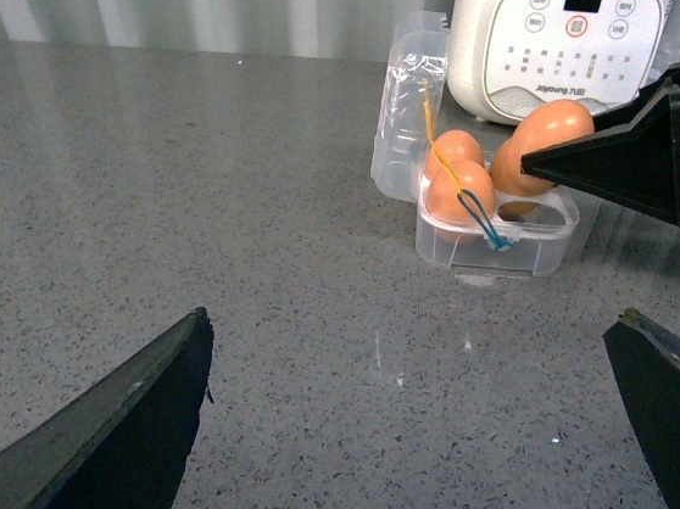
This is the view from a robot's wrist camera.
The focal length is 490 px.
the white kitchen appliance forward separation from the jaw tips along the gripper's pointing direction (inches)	15.5
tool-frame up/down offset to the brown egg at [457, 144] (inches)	1.9 down
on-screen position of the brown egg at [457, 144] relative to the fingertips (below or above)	above
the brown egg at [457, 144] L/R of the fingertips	right
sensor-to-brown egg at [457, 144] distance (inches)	12.9
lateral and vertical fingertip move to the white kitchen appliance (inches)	6.6 right, then 0.9 up
